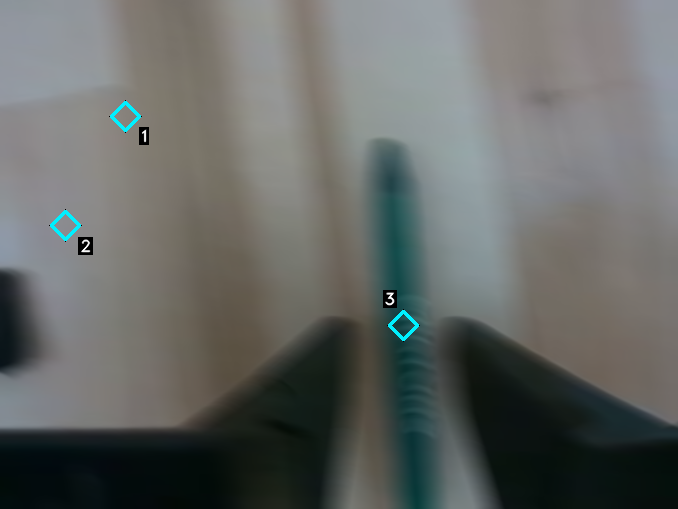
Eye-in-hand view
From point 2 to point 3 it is 3 inches.
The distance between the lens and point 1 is 5 inches.
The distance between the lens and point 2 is 5 inches.
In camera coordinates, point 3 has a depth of 4 inches.
